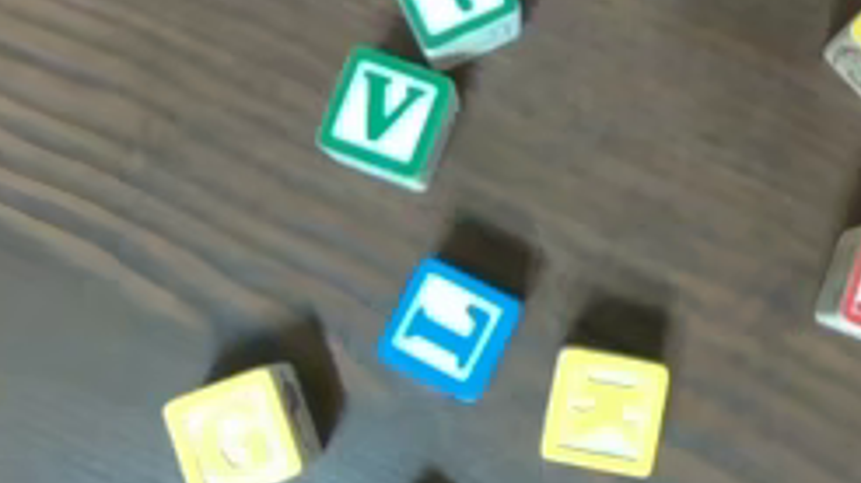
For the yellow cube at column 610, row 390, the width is 3 centimetres.
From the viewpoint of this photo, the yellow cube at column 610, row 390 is 31 centimetres away.
